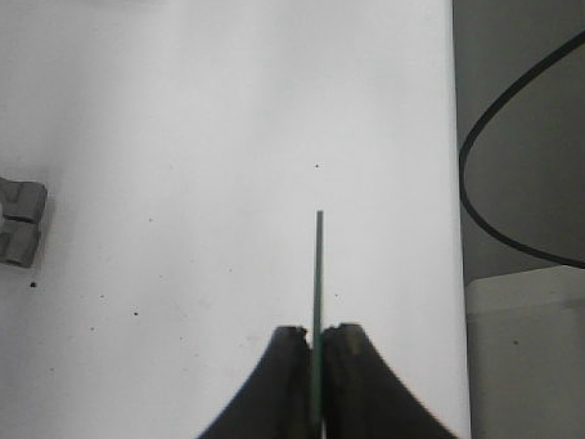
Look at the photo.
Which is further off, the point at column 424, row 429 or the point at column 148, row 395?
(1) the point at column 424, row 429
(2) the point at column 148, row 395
2
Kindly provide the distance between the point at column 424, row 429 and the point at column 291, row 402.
21mm
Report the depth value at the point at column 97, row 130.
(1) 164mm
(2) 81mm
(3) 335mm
3
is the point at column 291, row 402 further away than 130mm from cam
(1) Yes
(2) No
2
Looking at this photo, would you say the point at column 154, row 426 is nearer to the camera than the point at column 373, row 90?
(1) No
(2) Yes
2
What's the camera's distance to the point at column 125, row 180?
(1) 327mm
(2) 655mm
1
